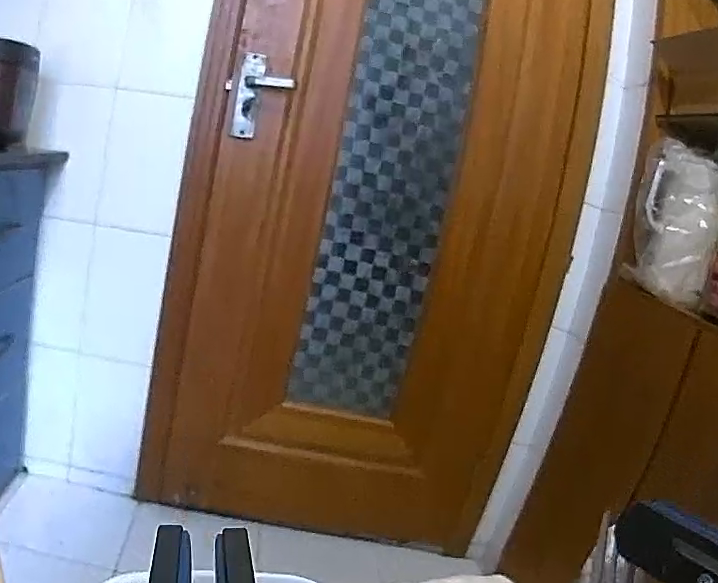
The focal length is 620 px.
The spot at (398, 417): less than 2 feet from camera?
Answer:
no
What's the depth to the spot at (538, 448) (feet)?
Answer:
4.6
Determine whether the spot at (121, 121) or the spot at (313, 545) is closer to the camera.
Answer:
spot at (121, 121)
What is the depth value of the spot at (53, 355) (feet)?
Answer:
4.2
